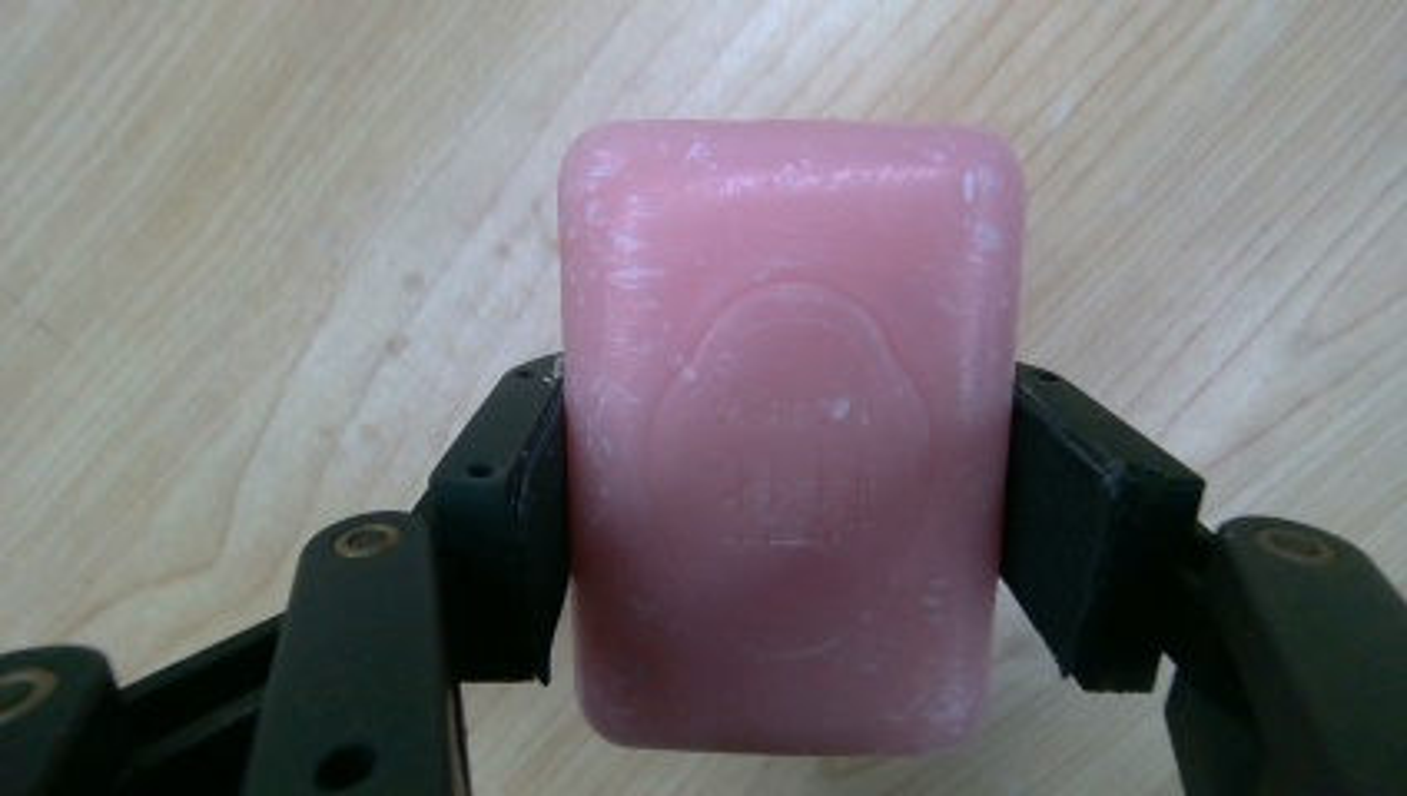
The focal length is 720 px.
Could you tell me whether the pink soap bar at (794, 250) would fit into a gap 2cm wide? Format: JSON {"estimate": false}
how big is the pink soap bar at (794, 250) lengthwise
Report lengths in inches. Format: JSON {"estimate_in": 2.8}
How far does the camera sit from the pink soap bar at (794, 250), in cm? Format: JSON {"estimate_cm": 7.3}
